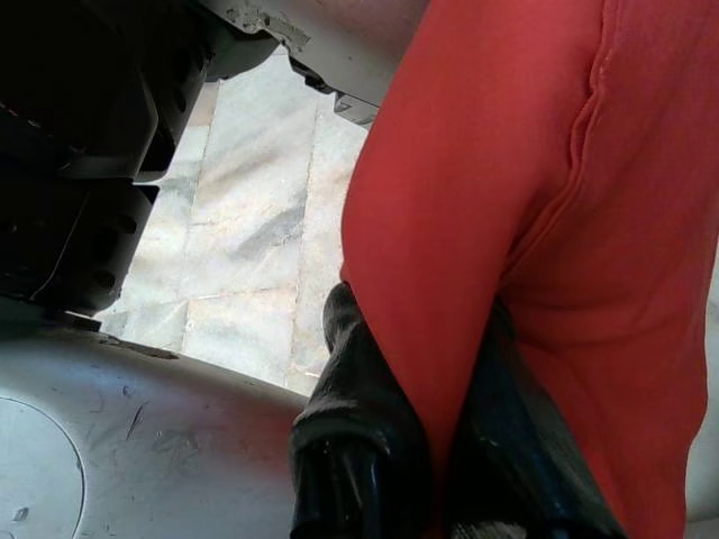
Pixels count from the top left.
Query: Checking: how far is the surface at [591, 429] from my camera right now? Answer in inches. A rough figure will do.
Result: 4 inches from the camera.
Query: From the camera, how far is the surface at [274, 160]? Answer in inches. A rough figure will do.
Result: Its depth is about 41 inches.
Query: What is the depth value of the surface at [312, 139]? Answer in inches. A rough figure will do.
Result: Roughly 40 inches.
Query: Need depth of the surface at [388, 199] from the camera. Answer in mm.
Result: About 65 millimeters from the camera.
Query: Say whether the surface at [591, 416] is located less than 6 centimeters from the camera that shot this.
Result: Nope
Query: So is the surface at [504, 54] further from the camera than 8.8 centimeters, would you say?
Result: Nope
